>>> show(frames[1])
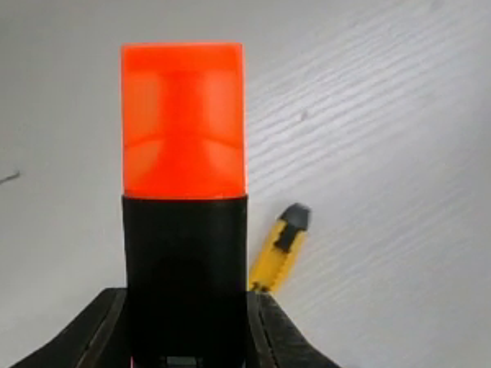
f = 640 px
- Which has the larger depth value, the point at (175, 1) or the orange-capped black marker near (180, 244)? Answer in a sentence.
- In this photo, of the point at (175, 1) and the orange-capped black marker near (180, 244), the more distant one is the point at (175, 1).
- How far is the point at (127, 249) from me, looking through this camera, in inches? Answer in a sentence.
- The range from the camera to the point at (127, 249) is 5.3 inches.
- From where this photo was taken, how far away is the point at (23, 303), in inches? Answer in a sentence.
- From where the picture was taken, the point at (23, 303) is about 11.5 inches away.
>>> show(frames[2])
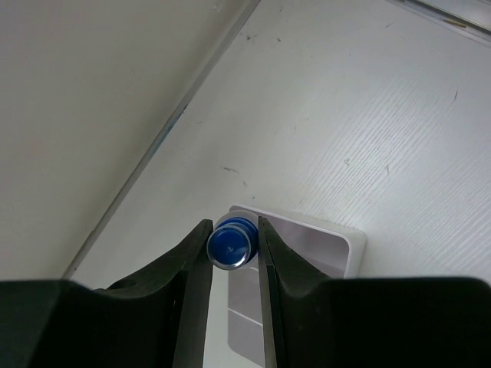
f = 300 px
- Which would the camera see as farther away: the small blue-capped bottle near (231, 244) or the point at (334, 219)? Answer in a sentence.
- Of the small blue-capped bottle near (231, 244) and the point at (334, 219), the camera is farther from the point at (334, 219).
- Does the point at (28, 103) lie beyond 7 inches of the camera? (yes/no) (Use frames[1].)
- Yes
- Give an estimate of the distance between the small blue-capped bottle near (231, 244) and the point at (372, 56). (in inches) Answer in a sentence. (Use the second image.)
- The direct distance between the small blue-capped bottle near (231, 244) and the point at (372, 56) works out to 11.8 inches.
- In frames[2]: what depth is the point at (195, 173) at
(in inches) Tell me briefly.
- The point at (195, 173) is at a depth of 16.5 inches.
